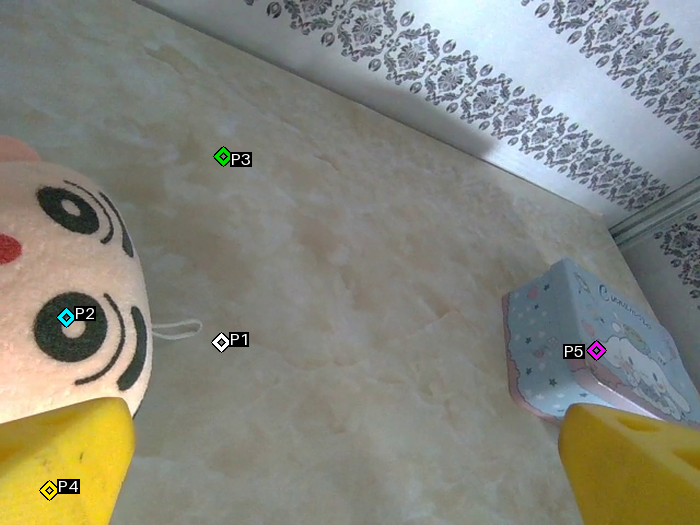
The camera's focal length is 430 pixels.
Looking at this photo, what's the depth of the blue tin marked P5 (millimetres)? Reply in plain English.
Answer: Roughly 343 mm from the viewpoint.
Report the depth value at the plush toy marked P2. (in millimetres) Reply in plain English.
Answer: I'd say 135 mm.
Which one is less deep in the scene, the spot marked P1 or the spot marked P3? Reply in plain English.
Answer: The spot marked P1, by the look of it.
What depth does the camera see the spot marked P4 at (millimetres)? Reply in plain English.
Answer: I'd say 70 mm.
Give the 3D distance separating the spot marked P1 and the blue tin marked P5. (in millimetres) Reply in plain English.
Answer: That's roughly 291 mm.
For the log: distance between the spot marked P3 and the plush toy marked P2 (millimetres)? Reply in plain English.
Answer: Somewhere around 220 mm.
